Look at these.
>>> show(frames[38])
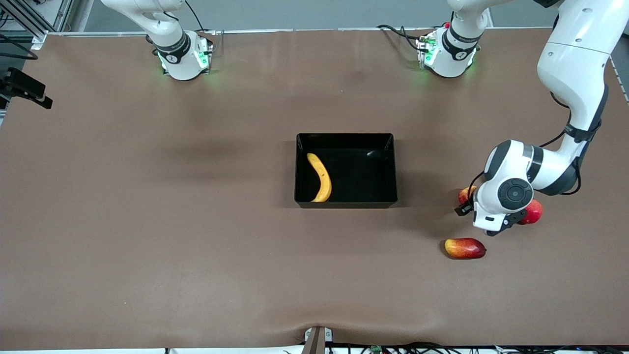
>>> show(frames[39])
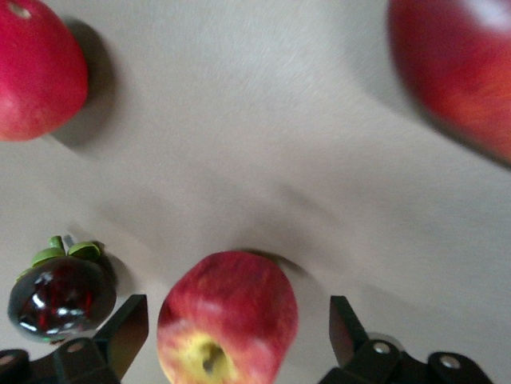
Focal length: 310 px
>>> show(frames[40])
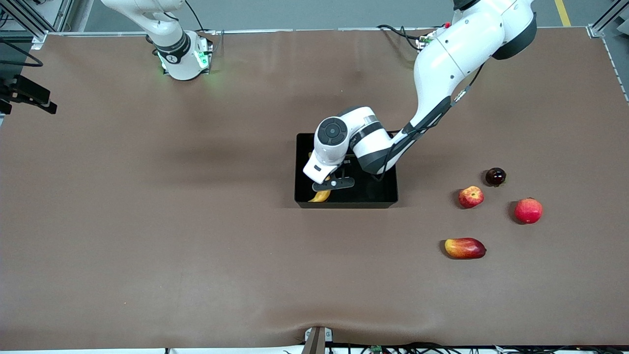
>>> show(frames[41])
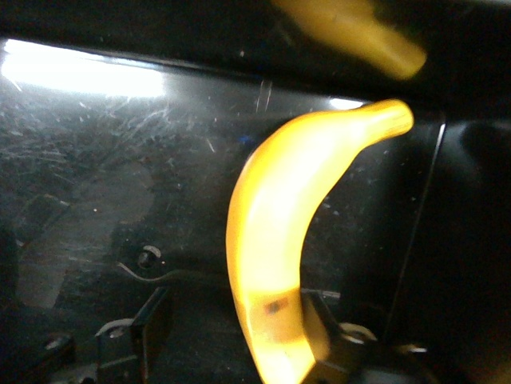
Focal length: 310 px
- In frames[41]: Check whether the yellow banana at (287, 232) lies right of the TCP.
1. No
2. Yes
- 2
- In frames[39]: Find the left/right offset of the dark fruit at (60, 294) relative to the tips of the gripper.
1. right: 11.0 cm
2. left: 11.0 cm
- 2
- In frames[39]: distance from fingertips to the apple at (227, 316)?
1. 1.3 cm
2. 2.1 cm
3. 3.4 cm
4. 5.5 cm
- 3
